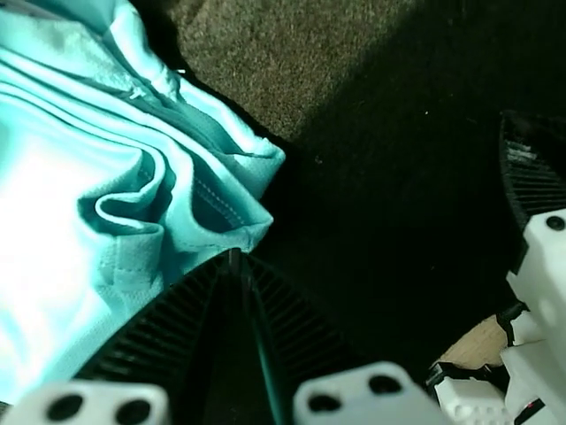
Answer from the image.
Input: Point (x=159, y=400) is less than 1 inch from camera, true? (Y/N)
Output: N
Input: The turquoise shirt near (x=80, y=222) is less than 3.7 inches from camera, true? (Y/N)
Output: N
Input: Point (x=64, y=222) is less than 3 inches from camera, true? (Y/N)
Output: N
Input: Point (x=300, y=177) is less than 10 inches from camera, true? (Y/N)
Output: Y
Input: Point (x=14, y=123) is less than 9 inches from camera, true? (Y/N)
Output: Y
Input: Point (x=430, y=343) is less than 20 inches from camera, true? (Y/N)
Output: Y
